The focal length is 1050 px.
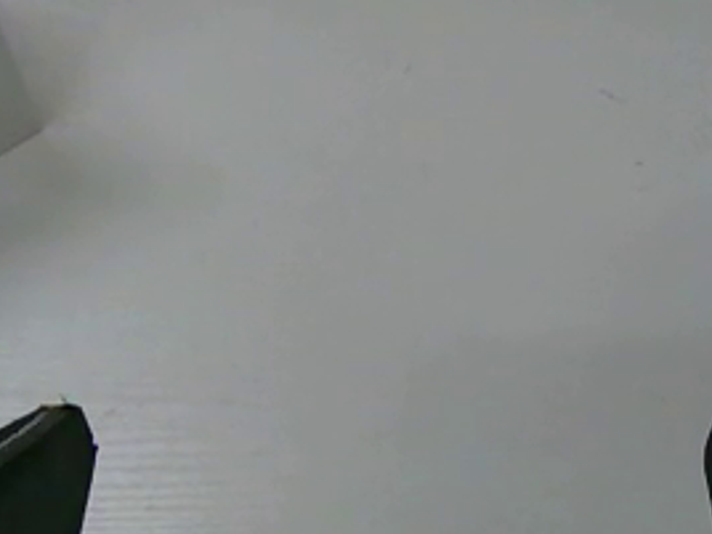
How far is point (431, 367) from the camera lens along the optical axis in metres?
0.393

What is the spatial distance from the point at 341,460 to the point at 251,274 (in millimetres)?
83

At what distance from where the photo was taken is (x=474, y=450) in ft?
1.237

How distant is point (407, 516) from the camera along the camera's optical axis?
0.365m

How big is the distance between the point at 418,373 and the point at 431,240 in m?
0.058

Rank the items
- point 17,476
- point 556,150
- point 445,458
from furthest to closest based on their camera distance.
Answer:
1. point 556,150
2. point 445,458
3. point 17,476

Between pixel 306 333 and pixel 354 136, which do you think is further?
pixel 354 136

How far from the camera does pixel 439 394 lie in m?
0.387

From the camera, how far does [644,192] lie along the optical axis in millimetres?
433

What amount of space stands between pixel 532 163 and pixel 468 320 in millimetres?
80

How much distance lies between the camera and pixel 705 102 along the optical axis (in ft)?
1.498

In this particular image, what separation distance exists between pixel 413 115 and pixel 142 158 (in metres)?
0.115

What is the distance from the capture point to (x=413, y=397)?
0.386m

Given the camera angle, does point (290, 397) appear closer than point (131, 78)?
Yes

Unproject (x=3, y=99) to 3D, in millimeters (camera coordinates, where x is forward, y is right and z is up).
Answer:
(413, -137, 65)

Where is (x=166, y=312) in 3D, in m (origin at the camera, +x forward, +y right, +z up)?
(0.402, -0.072, -0.017)

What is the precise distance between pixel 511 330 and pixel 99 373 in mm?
155

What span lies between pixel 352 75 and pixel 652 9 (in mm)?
145

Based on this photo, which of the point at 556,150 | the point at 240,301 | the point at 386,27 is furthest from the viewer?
the point at 386,27

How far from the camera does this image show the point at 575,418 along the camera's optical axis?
0.384 m

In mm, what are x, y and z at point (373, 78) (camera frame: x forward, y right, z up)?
(458, 8, 82)

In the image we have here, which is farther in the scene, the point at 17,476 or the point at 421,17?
the point at 421,17

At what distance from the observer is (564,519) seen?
1.200 ft
